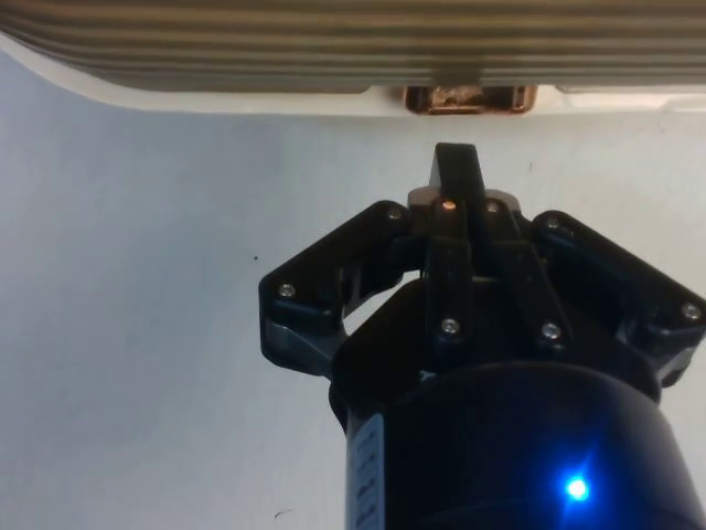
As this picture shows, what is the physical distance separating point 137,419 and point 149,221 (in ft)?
0.494

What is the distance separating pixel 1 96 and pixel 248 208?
147mm

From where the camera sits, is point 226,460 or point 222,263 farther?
point 226,460

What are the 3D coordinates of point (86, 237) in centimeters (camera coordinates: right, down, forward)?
(-16.3, -2.4, 41.1)

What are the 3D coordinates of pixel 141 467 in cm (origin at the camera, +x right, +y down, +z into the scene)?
(-15.5, 13.9, 49.2)

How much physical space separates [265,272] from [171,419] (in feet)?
0.442

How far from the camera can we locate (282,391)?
1.523 ft

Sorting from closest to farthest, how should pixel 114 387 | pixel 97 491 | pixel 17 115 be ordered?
1. pixel 17 115
2. pixel 114 387
3. pixel 97 491

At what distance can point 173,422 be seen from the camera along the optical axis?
474 millimetres

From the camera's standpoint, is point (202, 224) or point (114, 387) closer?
point (202, 224)

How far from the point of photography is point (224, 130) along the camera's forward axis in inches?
15.13

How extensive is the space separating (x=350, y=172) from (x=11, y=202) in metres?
0.201

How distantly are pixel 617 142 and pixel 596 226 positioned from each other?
0.052 metres

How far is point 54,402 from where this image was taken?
465 millimetres

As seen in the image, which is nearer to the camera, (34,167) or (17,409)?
(34,167)

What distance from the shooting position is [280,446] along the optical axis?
0.486 metres

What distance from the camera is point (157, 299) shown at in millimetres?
431

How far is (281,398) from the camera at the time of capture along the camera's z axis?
1.531 feet

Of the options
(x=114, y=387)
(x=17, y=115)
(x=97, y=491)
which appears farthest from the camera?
(x=97, y=491)

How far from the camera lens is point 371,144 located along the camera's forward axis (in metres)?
0.388

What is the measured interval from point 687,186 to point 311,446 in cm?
30.1

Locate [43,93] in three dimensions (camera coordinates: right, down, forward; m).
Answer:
(-0.172, -0.101, 0.374)

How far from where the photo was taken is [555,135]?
15.26 inches
